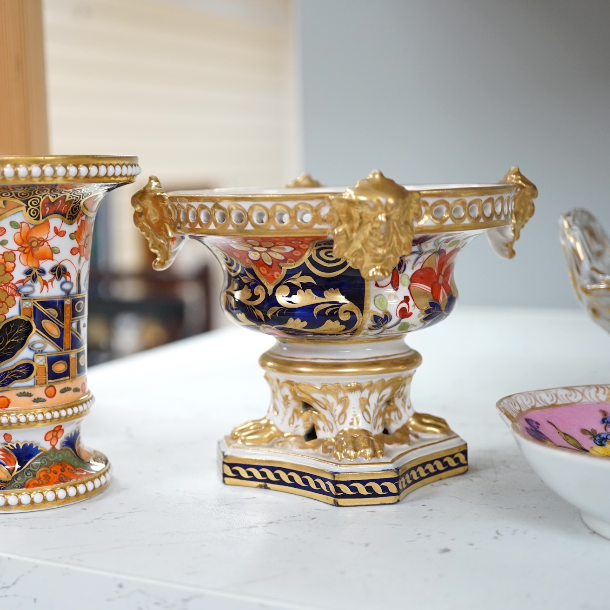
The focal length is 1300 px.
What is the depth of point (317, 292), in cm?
47.7
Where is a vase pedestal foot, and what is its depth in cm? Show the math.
Position in the image: (344, 472)
Edges: (222, 472), (467, 467)
Span in the image = √((467 - 222)² + (472 - 467)²) = 245 px
Actual span ≈ 9.3 cm
Depth = focal length · actual span / span in the image = 1300 · 9.3 / 245 = 49.3 cm
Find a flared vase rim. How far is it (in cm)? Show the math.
Position in the image: (335, 190)
Edges: (168, 193), (513, 188)
Span in the image = √((513 - 168)² + (193 - 188)²) = 345 px
Actual span ≈ 12.5 cm
Depth = focal length · actual span / span in the image = 1300 · 12.5 / 345 = 47.1 cm
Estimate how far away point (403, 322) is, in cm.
48.0
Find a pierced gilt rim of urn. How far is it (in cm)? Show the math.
Position in the image: (318, 208)
Edges: (172, 210), (513, 205)
Span in the image = √((513 - 172)² + (210 - 205)²) = 341 px
Actual span ≈ 12.1 cm
Depth = focal length · actual span / span in the image = 1300 · 12.1 / 341 = 46.1 cm
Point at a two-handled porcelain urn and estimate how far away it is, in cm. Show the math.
Position in the image: (338, 318)
Edges: (333, 189), (349, 502)
Span in the image = √((349 - 333)² + (502 - 189)²) = 313 px
Actual span ≈ 11.7 cm
Depth = focal length · actual span / span in the image = 1300 · 11.7 / 313 = 48.6 cm
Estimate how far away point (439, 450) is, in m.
0.505
